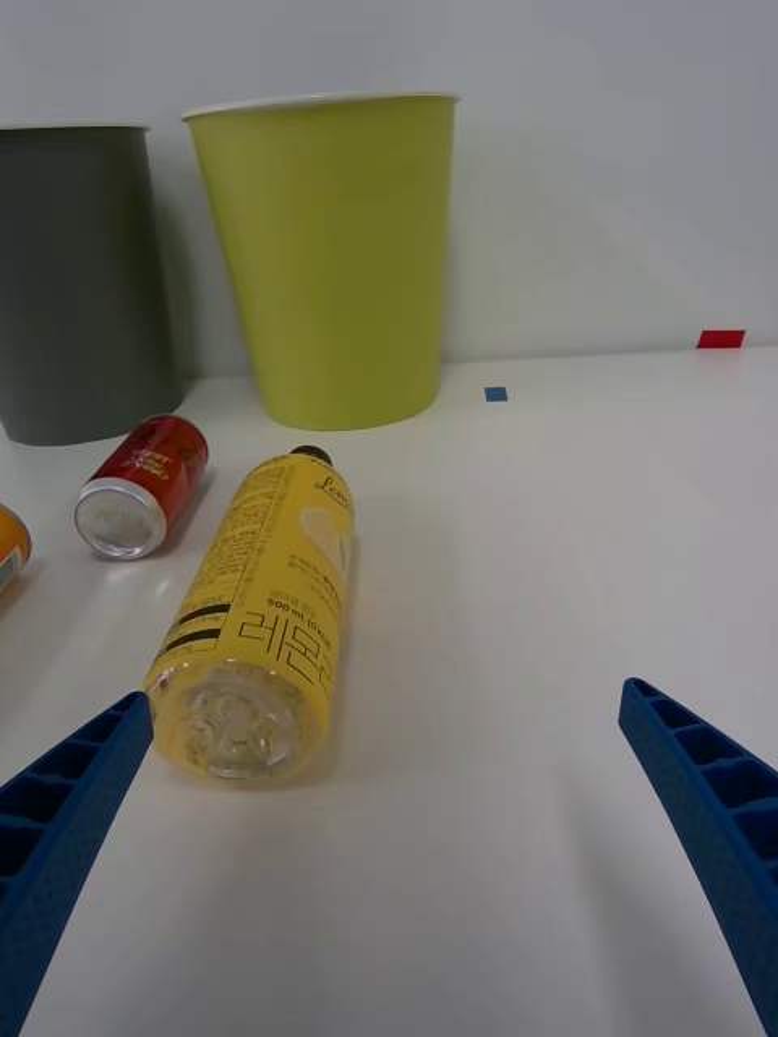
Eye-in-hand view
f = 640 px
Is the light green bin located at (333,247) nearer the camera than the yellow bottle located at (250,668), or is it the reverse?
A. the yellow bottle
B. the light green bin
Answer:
A
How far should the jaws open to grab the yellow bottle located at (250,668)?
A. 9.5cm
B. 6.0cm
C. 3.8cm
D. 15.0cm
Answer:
B
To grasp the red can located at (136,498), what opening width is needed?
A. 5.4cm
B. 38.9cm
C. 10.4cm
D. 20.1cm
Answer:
A
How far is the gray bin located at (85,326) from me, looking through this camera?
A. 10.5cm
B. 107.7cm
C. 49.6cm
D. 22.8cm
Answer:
C
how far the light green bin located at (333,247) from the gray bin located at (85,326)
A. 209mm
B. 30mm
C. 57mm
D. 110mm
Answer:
A
